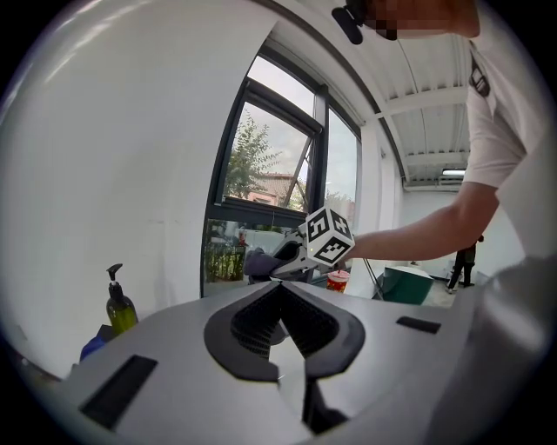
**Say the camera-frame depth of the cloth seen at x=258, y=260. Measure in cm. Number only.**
29.3

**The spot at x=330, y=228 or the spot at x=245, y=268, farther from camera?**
spot at x=245, y=268

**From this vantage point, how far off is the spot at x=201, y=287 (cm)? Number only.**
55.7

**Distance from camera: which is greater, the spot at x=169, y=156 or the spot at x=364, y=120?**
spot at x=364, y=120

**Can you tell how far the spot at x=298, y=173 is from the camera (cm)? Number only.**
98.2

